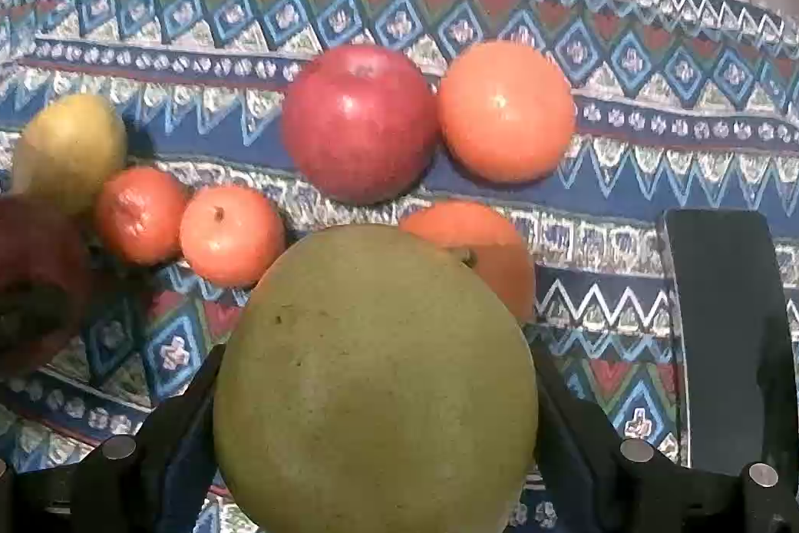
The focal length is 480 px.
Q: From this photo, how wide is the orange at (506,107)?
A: About 63mm.
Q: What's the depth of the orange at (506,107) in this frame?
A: About 190mm.
